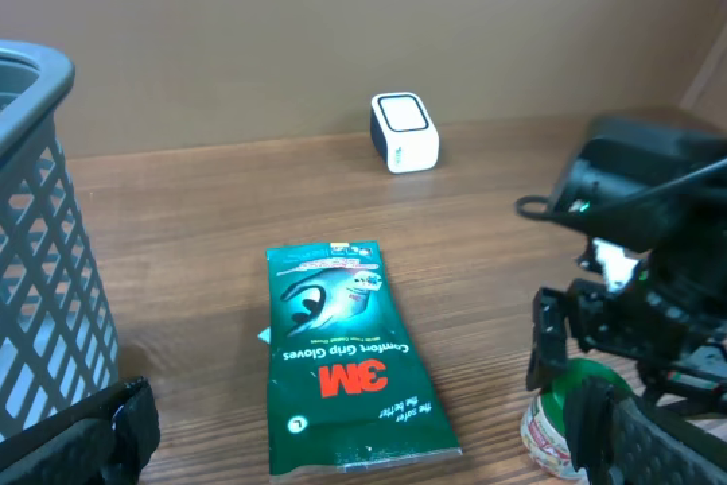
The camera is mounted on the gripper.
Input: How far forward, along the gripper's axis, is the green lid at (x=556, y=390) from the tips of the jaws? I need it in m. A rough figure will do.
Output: 0.18m
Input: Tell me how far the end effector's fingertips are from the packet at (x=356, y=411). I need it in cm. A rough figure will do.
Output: 26cm
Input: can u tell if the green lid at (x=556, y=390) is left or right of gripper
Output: right
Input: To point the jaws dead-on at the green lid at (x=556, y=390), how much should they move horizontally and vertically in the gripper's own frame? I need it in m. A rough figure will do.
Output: right by 0.14m, down by 0.17m
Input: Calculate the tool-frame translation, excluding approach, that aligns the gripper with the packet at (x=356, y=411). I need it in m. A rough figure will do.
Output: left by 0.01m, down by 0.19m
